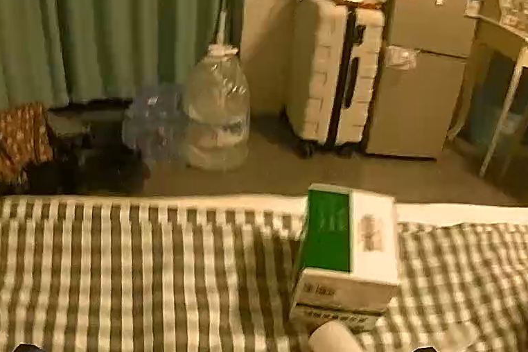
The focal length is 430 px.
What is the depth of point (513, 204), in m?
1.529
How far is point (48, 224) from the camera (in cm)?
39.8
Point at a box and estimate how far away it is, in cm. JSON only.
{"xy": [347, 274], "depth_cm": 30.2}
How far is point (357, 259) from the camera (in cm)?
30.9
